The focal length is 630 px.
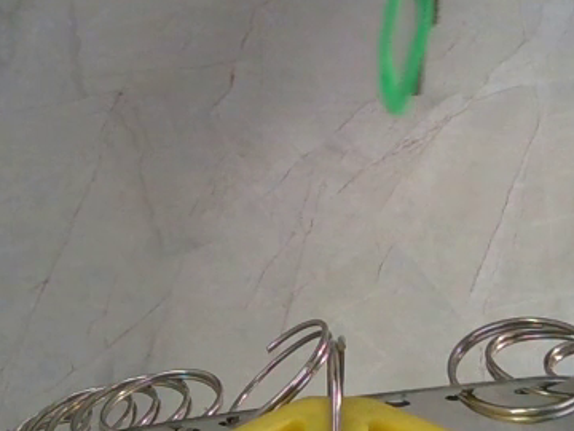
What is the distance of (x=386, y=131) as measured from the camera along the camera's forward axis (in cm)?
29.1

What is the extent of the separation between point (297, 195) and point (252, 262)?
0.036 m

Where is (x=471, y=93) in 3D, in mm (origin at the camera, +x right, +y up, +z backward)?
(90, 60, -299)

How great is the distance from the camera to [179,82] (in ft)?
1.006

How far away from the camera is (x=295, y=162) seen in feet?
0.935

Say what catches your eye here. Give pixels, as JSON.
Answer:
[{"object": "green key", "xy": [404, 35]}]

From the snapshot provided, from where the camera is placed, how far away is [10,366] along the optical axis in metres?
0.249

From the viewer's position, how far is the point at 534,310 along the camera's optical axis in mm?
251

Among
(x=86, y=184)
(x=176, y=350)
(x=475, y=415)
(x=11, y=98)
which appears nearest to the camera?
(x=475, y=415)

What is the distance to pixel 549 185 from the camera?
27.6 centimetres

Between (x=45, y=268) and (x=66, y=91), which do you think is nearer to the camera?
(x=45, y=268)

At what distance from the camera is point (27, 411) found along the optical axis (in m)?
0.241

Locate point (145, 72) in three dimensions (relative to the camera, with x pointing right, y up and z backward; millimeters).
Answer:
(-69, 70, -310)

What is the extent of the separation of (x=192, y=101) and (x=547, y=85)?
17.4cm

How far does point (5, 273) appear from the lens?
0.266m

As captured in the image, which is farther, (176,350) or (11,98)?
(11,98)

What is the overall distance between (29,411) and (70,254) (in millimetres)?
63

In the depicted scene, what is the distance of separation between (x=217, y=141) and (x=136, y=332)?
0.305 feet
